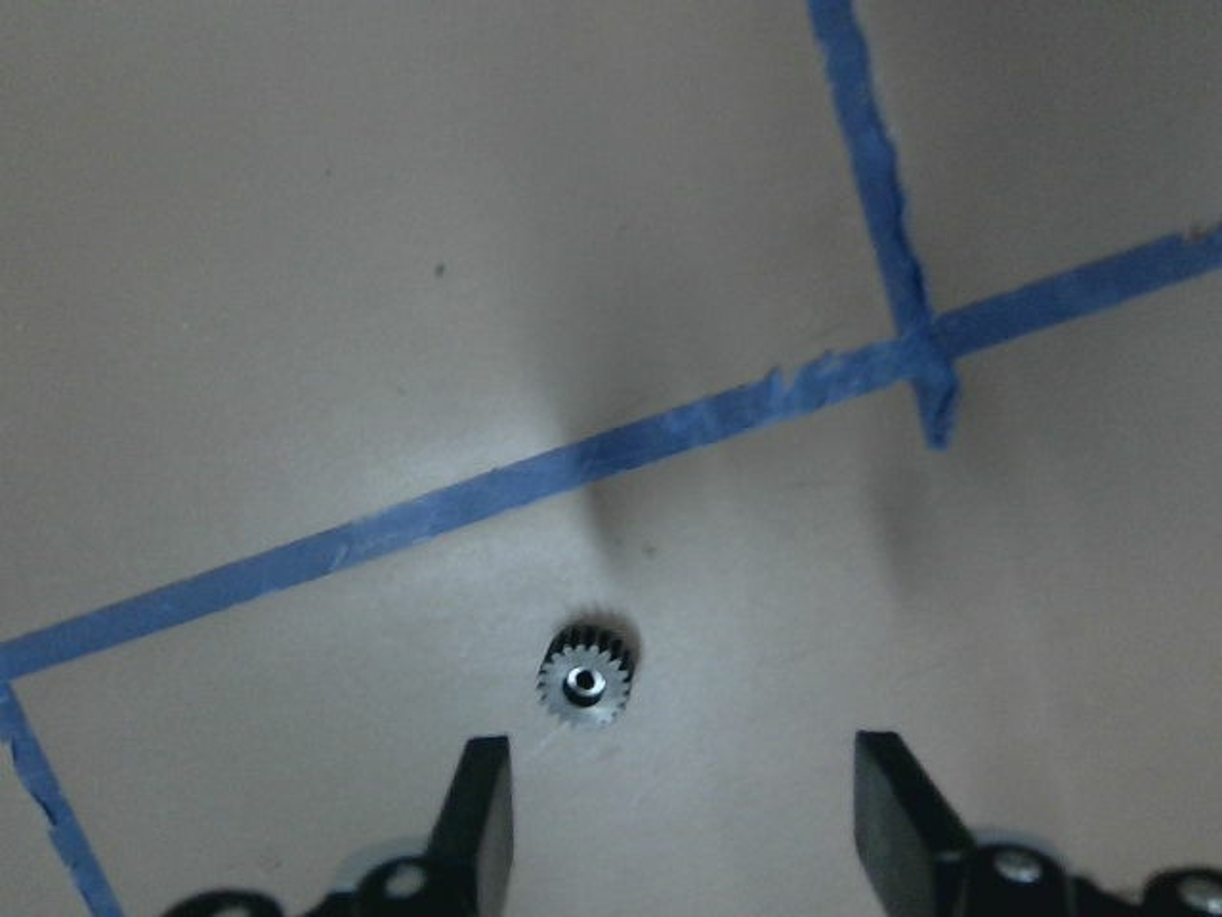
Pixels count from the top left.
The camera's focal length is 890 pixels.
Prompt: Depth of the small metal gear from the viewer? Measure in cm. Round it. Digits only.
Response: 21

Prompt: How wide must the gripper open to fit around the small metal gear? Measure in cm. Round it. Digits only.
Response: 2

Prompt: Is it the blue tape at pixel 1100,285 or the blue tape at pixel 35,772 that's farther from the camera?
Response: blue tape at pixel 35,772

